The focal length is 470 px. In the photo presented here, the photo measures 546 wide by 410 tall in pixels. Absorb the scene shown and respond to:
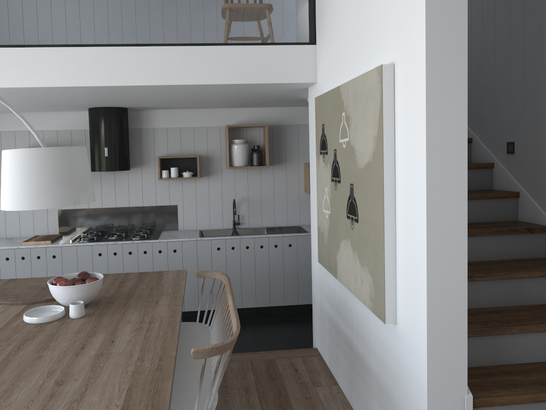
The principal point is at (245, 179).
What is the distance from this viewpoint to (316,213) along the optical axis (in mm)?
3776

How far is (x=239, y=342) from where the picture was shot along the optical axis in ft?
14.5

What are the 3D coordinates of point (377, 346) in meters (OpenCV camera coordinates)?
(0.70, 0.88, 2.50)

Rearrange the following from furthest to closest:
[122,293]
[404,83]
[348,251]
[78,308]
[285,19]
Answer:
1. [285,19]
2. [122,293]
3. [348,251]
4. [78,308]
5. [404,83]

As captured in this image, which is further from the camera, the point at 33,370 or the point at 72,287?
the point at 72,287

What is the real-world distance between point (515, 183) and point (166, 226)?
361 cm

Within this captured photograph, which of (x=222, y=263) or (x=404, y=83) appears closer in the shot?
(x=404, y=83)

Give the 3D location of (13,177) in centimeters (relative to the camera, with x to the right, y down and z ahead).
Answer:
(-109, -1, 222)

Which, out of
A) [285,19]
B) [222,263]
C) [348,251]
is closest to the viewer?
[348,251]

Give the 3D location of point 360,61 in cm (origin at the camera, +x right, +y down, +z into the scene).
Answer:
(64, -66, 264)

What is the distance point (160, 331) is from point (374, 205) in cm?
124

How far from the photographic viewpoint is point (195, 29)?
11.8 ft

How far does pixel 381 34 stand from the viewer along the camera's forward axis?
91.3 inches

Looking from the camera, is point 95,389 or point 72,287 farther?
point 72,287

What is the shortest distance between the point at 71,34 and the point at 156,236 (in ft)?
7.64

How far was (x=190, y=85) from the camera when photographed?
3.59 metres

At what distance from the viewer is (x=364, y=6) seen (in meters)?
2.54

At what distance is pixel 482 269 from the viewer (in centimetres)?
262

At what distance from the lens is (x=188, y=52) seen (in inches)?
139

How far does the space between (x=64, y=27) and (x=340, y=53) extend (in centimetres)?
205

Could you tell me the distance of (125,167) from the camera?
200 inches

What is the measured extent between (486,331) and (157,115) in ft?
13.4

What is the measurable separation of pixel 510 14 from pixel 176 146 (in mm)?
3503
